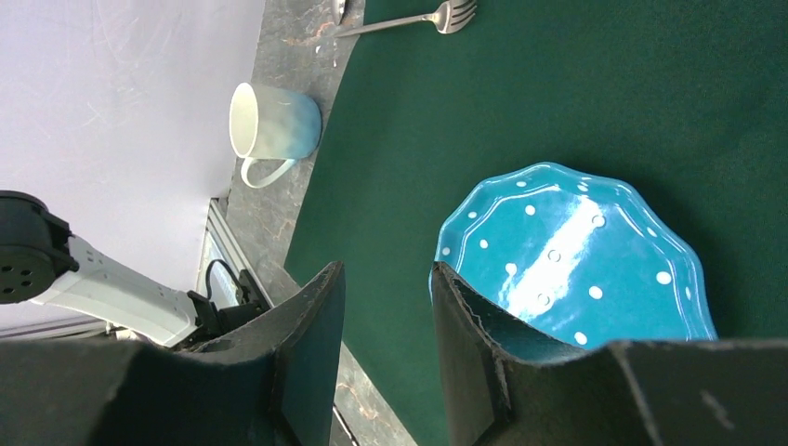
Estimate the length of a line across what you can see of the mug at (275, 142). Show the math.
Actual size ~ 12.0 cm
Edges: (275, 87), (275, 179)
Size in pixels = 179 - 87 = 92 px
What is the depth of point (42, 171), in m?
0.65
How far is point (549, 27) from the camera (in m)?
0.28
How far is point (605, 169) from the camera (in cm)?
25.7
